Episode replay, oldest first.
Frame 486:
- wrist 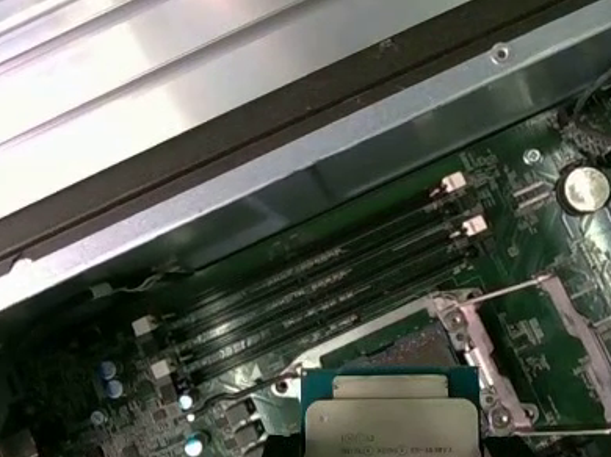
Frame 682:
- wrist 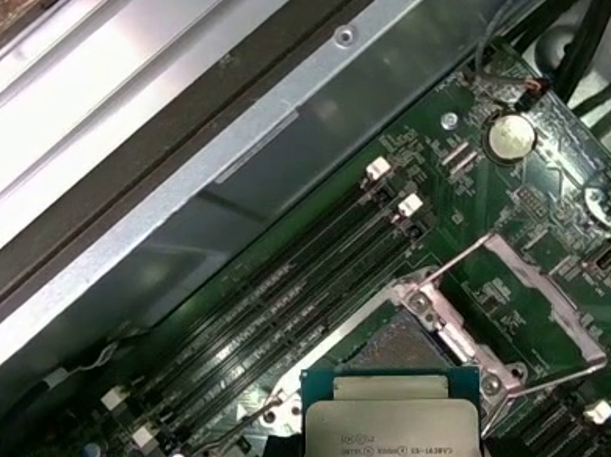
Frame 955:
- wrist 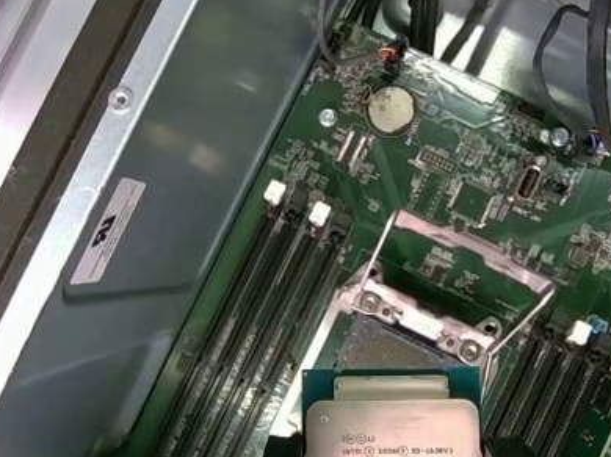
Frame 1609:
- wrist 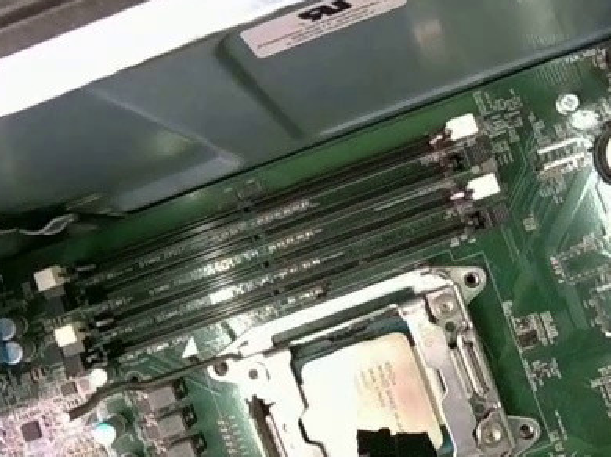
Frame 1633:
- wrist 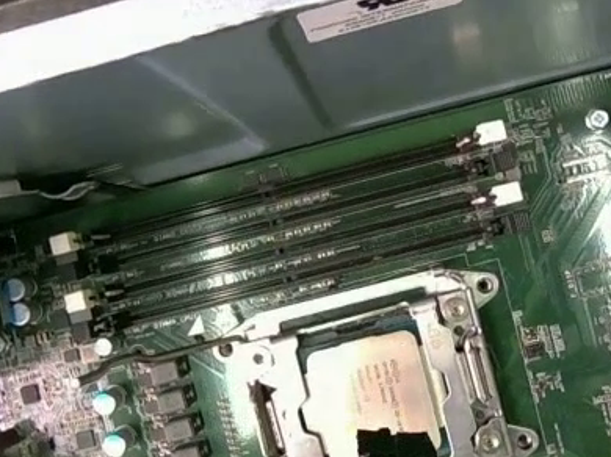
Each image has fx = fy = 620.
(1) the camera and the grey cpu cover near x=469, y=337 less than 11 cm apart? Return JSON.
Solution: {"value": false}
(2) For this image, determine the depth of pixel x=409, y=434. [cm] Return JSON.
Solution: {"value_cm": 15.3}
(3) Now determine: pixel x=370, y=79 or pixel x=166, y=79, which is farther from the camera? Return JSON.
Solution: {"value": "pixel x=370, y=79"}
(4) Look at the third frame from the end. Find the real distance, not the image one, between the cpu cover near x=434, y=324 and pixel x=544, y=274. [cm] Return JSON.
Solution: {"value_cm": 5.2}
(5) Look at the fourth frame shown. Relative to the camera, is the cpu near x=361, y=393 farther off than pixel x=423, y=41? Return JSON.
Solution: {"value": true}
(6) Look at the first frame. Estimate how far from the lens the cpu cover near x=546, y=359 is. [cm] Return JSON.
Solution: {"value_cm": 26.7}
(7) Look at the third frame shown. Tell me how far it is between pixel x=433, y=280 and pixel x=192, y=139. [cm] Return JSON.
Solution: {"value_cm": 12.5}
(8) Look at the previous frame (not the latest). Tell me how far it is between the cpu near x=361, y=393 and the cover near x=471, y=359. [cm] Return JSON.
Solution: {"value_cm": 3.9}
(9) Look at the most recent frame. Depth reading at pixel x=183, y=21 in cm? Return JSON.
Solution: {"value_cm": 7.3}
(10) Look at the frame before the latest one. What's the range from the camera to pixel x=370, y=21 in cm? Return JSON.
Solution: {"value_cm": 12.0}
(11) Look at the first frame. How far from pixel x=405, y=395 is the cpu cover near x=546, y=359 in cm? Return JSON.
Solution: {"value_cm": 14.5}
